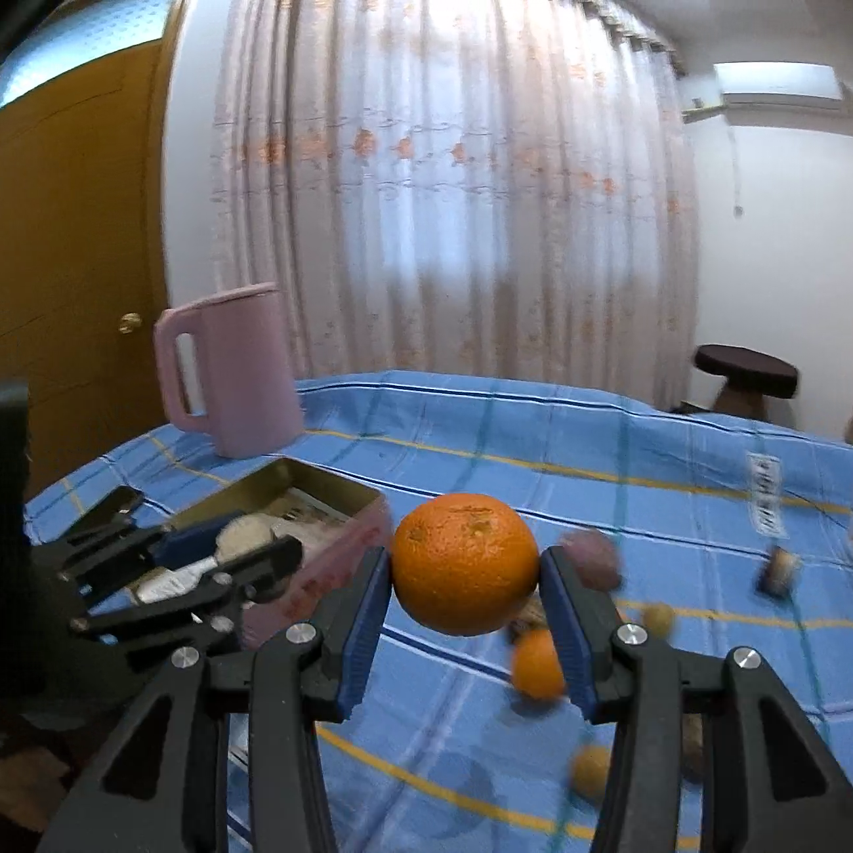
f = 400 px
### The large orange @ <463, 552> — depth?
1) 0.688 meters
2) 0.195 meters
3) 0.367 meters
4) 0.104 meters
4

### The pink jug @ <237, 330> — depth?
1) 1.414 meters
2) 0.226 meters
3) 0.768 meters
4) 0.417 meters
4

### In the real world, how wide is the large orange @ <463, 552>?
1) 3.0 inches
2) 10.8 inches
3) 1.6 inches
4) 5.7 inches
3

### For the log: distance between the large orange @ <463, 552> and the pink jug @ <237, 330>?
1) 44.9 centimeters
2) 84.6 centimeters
1

